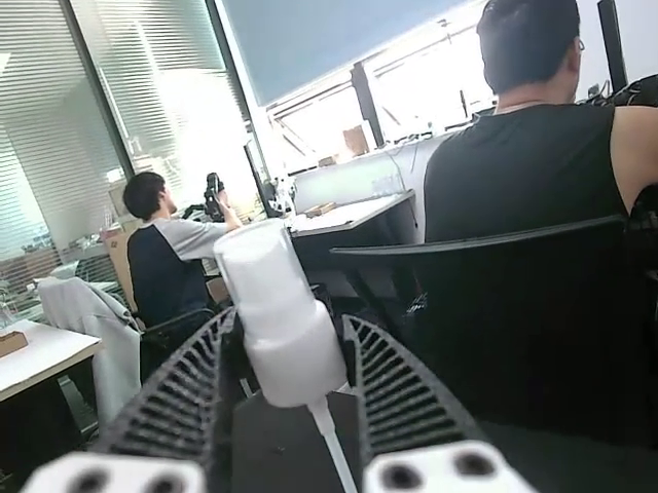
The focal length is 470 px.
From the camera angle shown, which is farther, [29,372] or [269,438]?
[29,372]

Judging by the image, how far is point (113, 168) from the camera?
9.665 feet

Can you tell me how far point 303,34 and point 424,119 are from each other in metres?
0.913

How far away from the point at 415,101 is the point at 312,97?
0.743m

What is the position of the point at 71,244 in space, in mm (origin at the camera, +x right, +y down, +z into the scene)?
(-1511, 18, 2813)

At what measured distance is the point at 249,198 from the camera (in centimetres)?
333.7

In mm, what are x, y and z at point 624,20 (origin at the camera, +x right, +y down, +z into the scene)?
(1064, -784, 1638)

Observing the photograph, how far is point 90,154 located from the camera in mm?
2881

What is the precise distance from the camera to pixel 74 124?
2.838 metres

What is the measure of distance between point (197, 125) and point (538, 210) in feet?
9.384

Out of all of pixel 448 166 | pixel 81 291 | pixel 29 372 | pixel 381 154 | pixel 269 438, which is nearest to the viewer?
pixel 269 438

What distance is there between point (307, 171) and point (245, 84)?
782 mm

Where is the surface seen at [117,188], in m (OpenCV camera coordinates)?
(-1.296, -0.337, 2.952)

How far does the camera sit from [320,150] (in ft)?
9.701

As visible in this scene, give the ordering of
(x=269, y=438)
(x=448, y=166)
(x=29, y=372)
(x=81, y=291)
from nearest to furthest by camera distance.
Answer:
(x=269, y=438)
(x=448, y=166)
(x=29, y=372)
(x=81, y=291)

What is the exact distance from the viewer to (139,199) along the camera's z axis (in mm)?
2082

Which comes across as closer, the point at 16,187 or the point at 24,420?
the point at 24,420

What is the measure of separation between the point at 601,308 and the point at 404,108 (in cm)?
194.6

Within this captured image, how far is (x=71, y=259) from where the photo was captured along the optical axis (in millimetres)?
2807

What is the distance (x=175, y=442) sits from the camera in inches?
3.33

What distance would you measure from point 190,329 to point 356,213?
100.2 centimetres

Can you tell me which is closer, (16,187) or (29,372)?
(29,372)

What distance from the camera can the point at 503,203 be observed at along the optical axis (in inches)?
30.96
